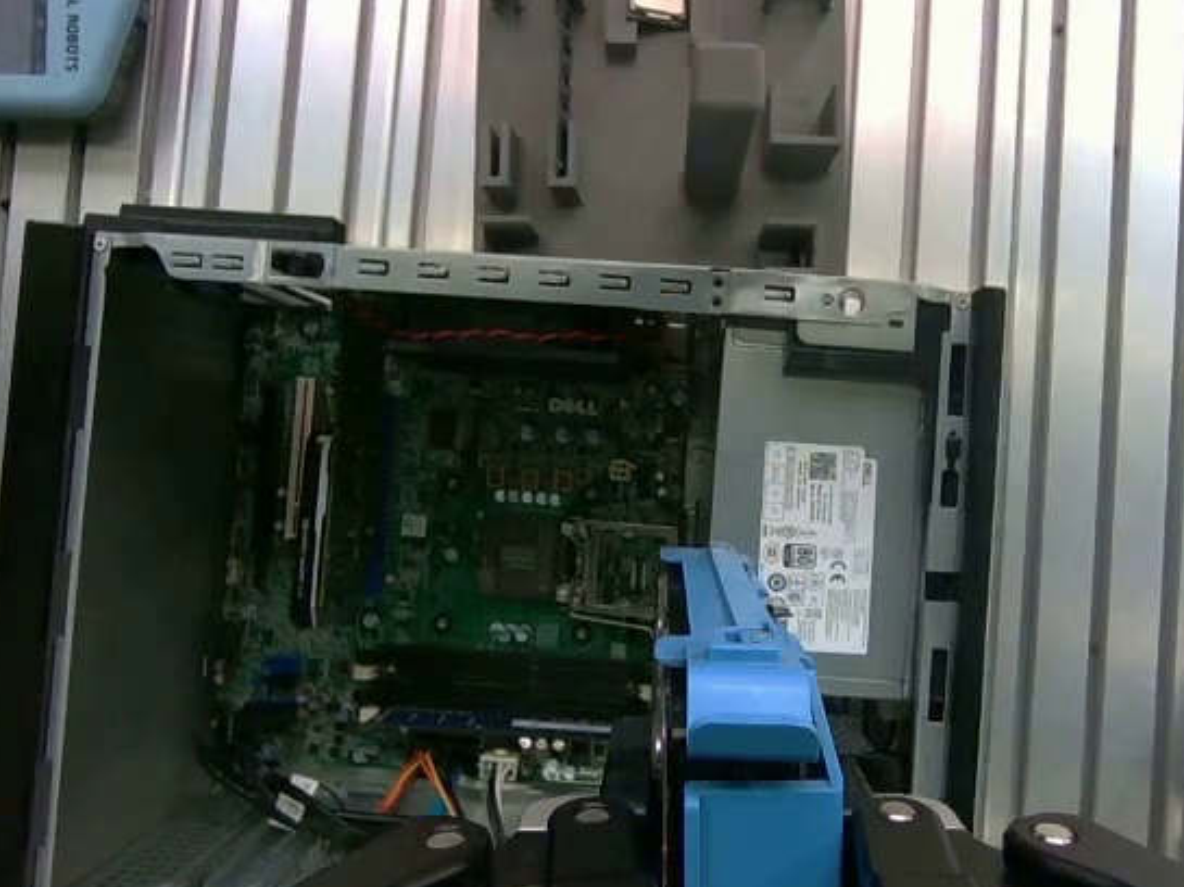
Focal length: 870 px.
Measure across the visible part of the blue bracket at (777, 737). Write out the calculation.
Real span ~ 2.1 cm
Endpoints: (688, 747), (830, 732)
Span in pixels = sqrt((830 - 688)**2 + (747 - 732)**2) = 143 px
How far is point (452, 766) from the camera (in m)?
0.443
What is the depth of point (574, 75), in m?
0.484
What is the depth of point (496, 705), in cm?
45.2
